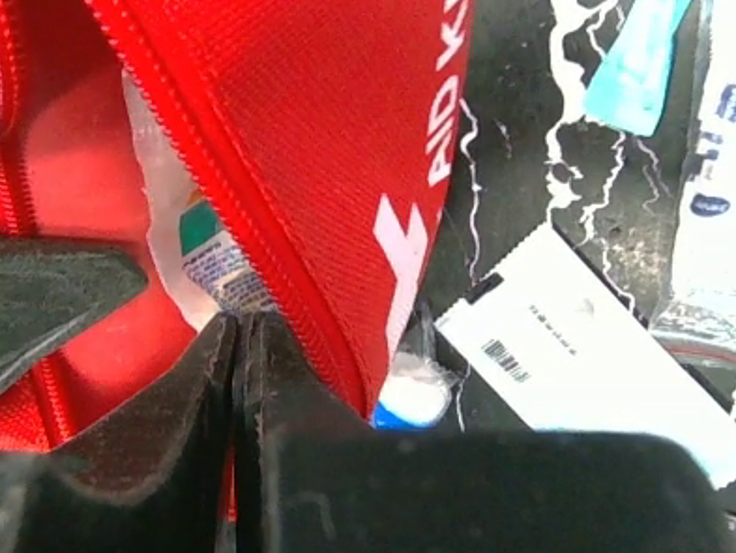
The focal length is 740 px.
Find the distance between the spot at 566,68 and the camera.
About 24.1 cm
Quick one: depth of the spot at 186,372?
About 10.4 cm
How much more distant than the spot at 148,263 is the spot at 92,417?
About 2.3 cm
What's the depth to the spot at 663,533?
About 3.4 cm
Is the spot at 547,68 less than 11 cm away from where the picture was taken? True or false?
False
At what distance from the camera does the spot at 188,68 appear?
About 8.6 cm
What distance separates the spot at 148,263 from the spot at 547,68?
About 15.5 cm
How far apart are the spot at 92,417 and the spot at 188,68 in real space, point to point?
About 11.0 cm
